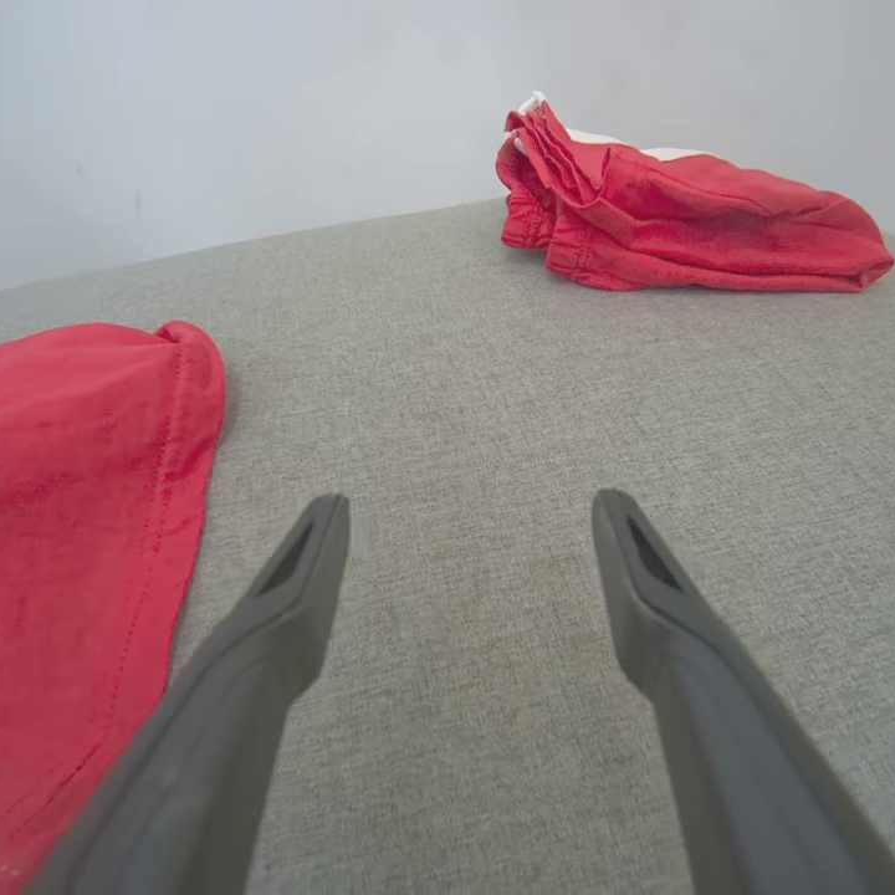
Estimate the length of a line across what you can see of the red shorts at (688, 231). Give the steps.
Real size ≈ 19.6 cm
Endpoints: (496, 167), (861, 290)
Apparent size = √((861 − 496)² + (290 − 167)²) = 385 px
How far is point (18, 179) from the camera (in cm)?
48.8
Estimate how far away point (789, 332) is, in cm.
25.2
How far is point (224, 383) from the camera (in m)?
0.223
